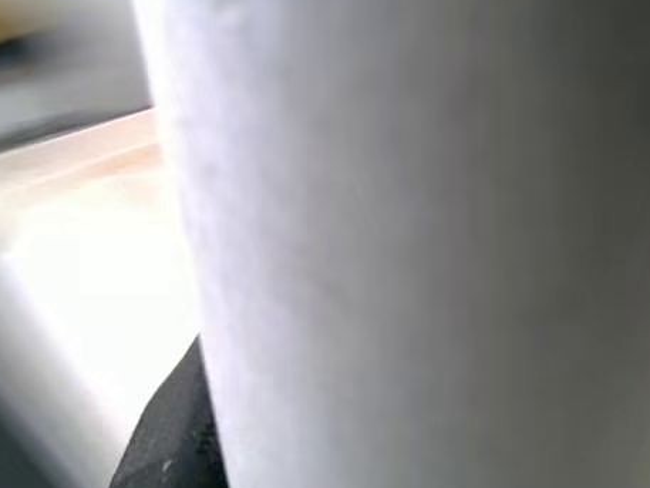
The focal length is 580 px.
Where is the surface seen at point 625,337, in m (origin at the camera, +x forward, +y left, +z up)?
(0.053, -0.028, -0.009)

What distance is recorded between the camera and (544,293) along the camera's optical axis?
0.050m

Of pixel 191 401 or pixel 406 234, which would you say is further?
pixel 191 401

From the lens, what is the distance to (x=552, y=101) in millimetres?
44

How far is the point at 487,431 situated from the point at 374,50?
0.038 m

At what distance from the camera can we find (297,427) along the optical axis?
6.3 cm

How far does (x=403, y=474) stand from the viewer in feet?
0.202

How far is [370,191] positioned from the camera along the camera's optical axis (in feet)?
0.164

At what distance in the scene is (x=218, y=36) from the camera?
2.03 inches

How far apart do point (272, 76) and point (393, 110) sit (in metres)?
0.011

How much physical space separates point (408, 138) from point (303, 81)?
1.0cm

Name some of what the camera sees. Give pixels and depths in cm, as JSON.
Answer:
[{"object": "white leg", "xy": [467, 214], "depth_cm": 4.8}]

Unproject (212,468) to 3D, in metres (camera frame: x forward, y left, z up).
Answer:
(0.067, 0.013, -0.025)

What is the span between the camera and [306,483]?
2.57 inches

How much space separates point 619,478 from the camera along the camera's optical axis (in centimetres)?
6.0
